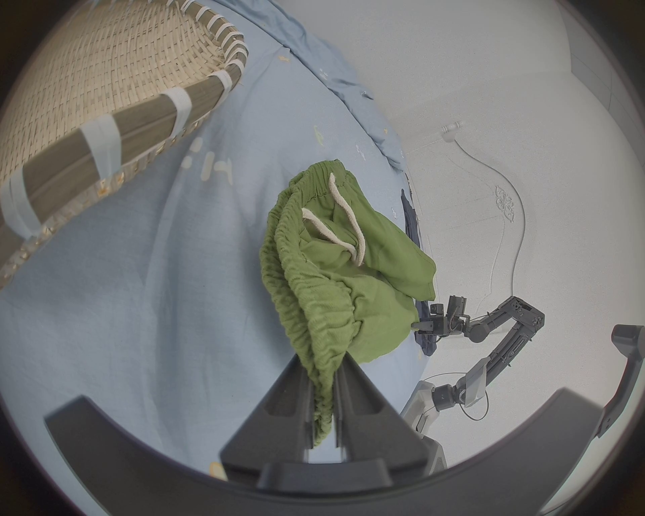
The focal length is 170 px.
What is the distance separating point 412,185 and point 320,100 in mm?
990

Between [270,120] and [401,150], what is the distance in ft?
2.912

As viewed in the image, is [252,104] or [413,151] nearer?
[252,104]

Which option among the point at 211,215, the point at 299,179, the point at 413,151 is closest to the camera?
the point at 211,215

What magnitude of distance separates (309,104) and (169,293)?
38.3cm

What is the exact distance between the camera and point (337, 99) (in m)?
0.426

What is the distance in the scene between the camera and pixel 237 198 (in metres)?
0.133

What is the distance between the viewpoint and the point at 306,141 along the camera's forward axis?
235mm

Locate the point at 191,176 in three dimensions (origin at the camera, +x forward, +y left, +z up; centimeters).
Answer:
(10.1, 9.5, 6.0)

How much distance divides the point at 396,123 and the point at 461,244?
1315 millimetres

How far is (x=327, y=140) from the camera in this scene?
11.37 inches

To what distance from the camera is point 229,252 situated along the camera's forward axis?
0.121 m

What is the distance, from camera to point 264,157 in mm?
164

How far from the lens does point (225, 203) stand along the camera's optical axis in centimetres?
12.3

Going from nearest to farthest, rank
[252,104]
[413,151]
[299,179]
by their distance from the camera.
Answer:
1. [299,179]
2. [252,104]
3. [413,151]

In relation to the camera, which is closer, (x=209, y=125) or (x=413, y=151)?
(x=209, y=125)

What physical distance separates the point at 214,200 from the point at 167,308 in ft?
0.272

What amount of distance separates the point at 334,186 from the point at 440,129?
59.77 inches

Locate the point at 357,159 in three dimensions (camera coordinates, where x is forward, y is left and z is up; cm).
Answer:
(39.0, -8.6, 24.4)

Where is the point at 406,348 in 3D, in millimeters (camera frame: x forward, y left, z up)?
(399, -221, -235)

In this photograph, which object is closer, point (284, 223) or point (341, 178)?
point (284, 223)

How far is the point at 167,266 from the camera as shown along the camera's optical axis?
8.4 centimetres

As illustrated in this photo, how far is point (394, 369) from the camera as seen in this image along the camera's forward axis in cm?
31.7
